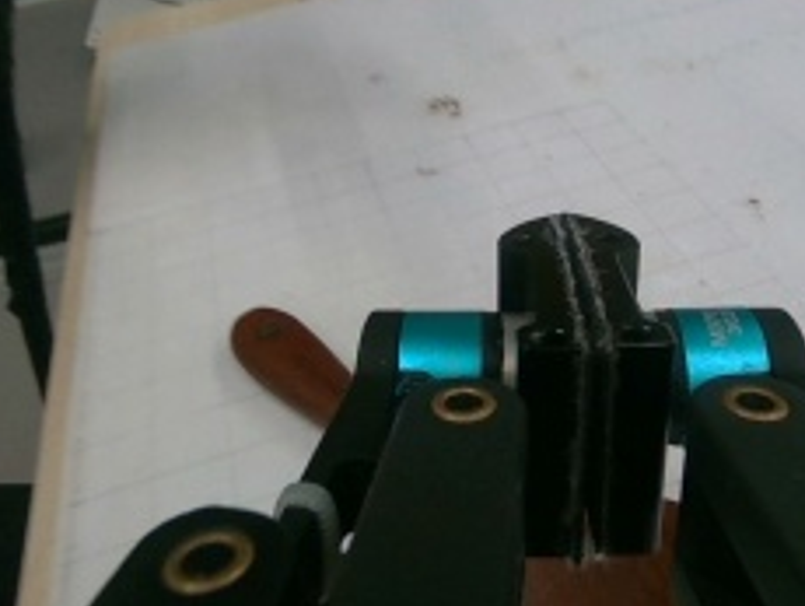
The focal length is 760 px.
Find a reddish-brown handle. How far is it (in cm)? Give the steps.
Location: (285, 355)
Opposite edges: (265, 387), (314, 338)
Size in pixels = sqrt((314 - 265)^2 + (387 - 338)^2) = 69 px
Actual size: about 2.2 cm
Depth = focal length * actual size / size in pixels = 760 * 2.2 / 69 = 24.2 cm
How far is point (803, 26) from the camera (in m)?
0.411
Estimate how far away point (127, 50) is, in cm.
46.7
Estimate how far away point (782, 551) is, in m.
0.053
